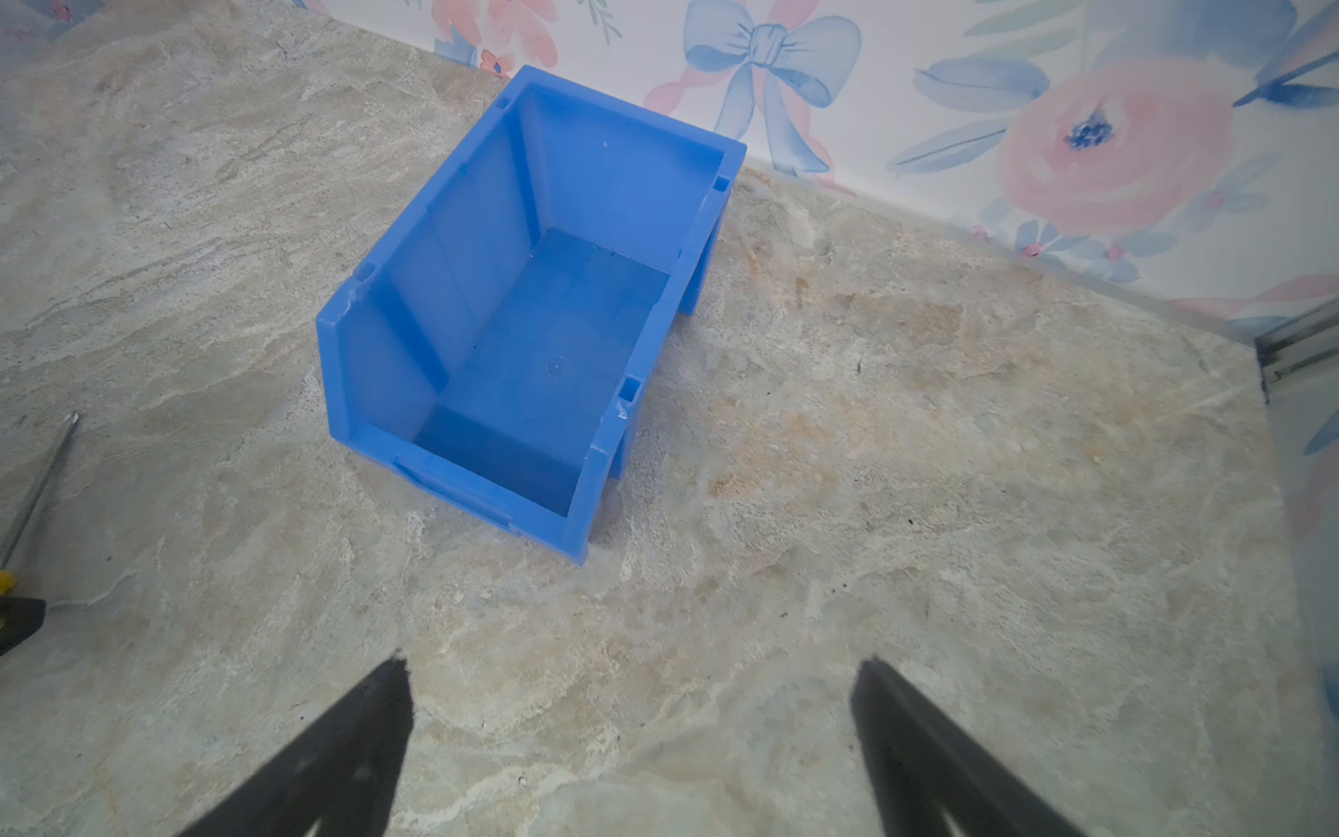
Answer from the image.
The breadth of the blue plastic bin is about 15.2 cm.
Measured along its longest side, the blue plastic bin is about 24.7 cm.
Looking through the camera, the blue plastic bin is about 34.4 cm away.
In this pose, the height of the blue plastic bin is 11.3 cm.
